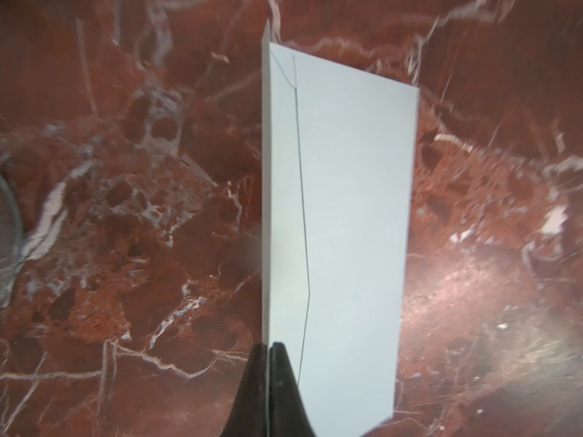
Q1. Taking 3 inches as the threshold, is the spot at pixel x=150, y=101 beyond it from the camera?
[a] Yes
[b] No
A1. [a]

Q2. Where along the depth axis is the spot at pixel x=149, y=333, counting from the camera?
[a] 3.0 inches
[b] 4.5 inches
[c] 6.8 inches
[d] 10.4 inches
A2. [c]

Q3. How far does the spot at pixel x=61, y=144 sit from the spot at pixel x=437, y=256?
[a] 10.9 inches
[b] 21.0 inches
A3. [a]

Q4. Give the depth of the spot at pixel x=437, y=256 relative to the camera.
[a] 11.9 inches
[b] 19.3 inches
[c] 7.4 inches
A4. [c]

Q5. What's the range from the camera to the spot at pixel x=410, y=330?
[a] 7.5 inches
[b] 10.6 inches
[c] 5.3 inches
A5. [a]

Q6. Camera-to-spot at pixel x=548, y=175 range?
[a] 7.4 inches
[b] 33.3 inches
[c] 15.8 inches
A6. [a]

